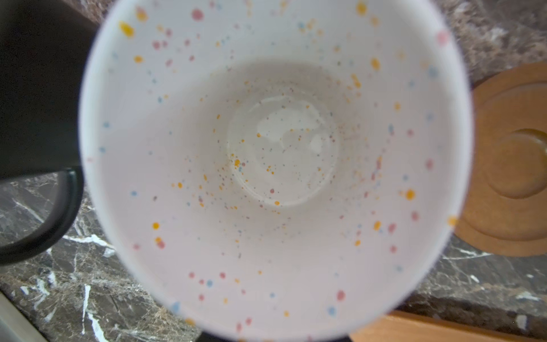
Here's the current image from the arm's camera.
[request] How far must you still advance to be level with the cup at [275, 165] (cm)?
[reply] Approximately 6 centimetres
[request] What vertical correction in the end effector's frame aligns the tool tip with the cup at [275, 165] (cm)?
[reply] Up by 3 centimetres
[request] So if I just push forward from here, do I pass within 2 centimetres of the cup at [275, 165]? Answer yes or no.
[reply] No
